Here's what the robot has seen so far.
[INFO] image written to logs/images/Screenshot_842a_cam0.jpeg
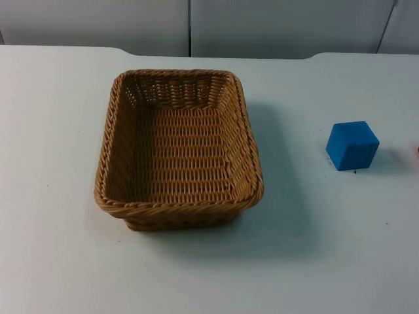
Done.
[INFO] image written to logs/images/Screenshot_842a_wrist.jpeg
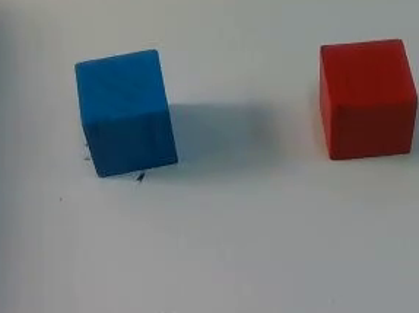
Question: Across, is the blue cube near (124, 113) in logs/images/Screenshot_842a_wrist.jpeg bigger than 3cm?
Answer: yes

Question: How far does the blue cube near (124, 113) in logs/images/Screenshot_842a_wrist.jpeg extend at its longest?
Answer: I'd put the blue cube near (124, 113) in logs/images/Screenshot_842a_wrist.jpeg at 6.8cm.

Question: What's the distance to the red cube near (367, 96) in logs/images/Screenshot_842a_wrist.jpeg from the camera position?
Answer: 48.7cm or so.

